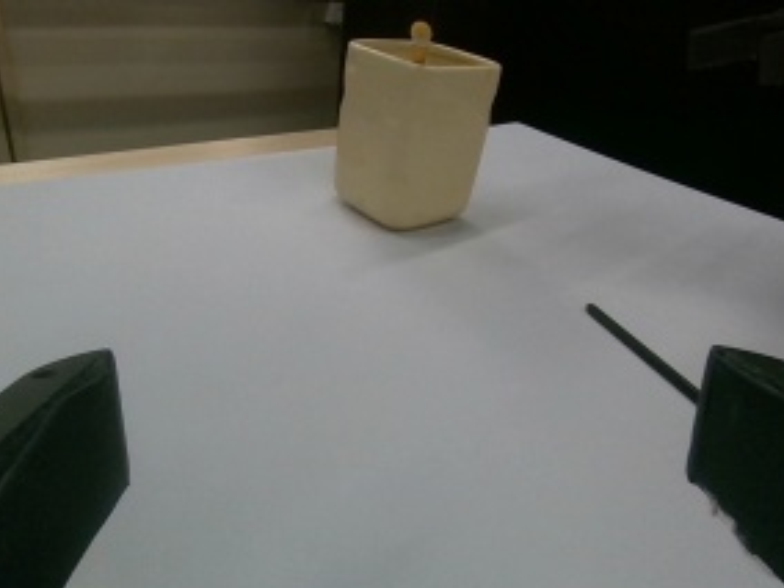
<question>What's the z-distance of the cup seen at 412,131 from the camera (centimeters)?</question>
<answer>37.2</answer>
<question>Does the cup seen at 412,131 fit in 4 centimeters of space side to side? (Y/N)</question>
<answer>N</answer>
